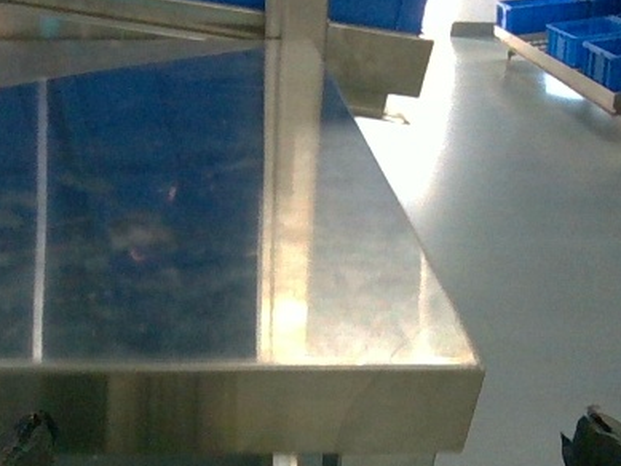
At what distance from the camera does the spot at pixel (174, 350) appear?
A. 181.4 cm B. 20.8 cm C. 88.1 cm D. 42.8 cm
B.
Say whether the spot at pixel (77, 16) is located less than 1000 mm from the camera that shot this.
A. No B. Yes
B.
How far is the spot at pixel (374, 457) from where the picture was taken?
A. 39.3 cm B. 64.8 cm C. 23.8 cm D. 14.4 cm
C.
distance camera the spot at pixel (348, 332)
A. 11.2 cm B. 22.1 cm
B.
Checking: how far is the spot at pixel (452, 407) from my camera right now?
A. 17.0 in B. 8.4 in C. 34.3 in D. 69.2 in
B.
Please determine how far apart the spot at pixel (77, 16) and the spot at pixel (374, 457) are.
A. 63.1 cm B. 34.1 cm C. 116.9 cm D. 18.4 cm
A.
